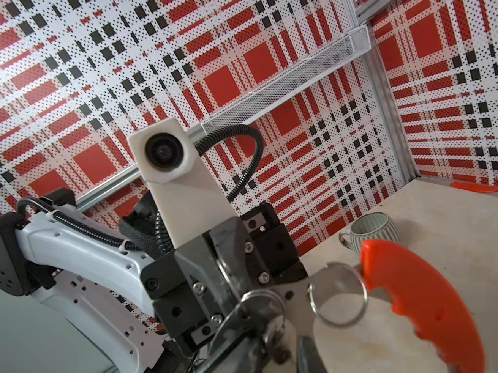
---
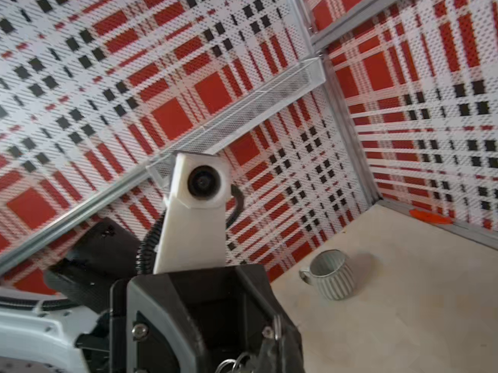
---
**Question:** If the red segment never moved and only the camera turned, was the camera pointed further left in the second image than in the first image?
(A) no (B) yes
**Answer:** (B)

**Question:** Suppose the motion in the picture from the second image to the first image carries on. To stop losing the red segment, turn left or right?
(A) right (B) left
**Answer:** (B)

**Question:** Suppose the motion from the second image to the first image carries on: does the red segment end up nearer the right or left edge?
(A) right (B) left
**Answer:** (B)

